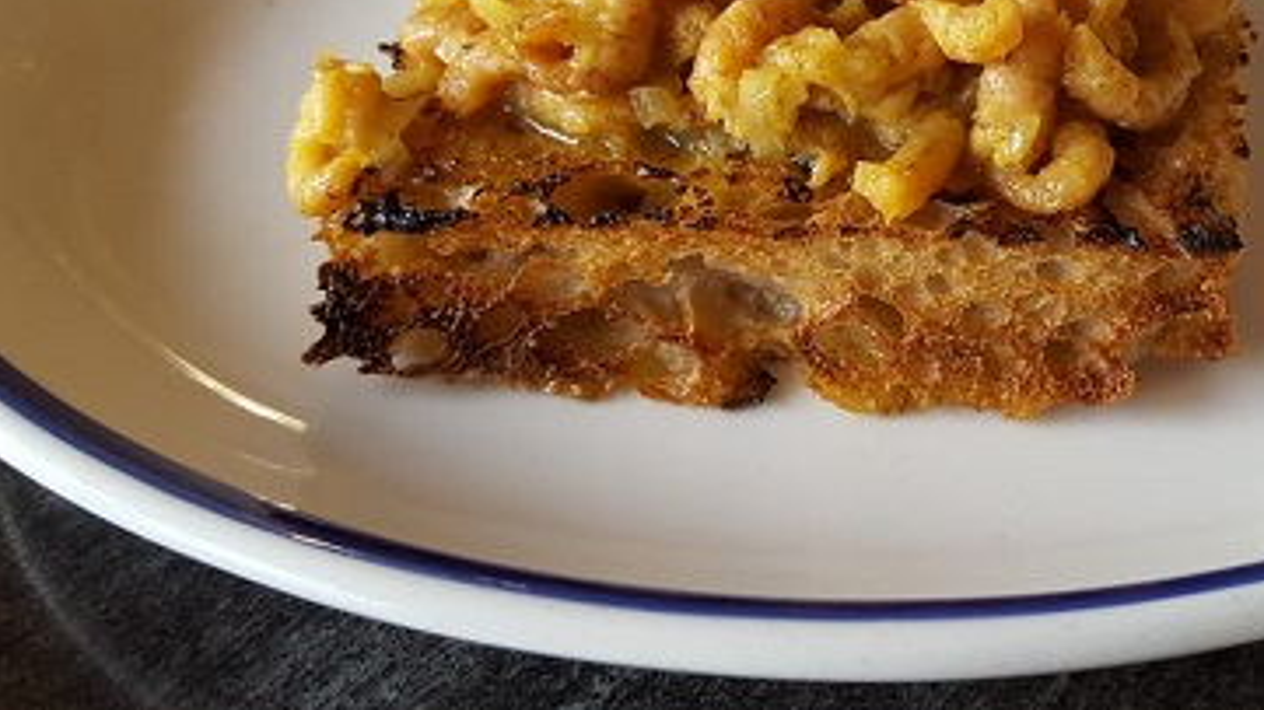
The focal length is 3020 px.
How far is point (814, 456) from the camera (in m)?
0.358
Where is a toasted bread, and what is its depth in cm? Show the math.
Location: (796, 257)
Endpoints: (327, 292), (1237, 229)
Size in the image = √((1237 − 327)² + (292 − 229)²) = 912 px
Physical size ≈ 11.0 cm
Distance from the camera = focal length × physical size / size in the image = 3020 × 11.0 / 912 = 36.4 cm
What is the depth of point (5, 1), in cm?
41.0
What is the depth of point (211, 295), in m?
0.378
